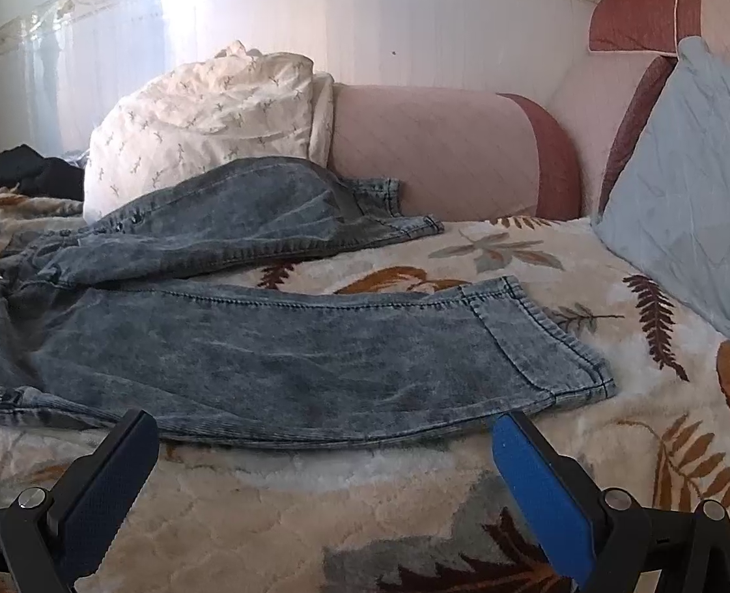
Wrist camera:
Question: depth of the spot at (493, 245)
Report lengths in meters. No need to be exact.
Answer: 0.49 m.

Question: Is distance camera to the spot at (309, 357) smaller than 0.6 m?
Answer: Yes.

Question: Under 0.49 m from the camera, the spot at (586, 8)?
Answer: No.

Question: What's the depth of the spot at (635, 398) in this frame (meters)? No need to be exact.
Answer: 0.23 m.

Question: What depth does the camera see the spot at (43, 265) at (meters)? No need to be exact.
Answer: 0.35 m.

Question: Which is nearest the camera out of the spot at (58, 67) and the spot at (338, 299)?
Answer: The spot at (338, 299).

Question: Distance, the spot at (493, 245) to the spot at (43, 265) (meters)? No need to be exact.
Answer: 0.55 m.

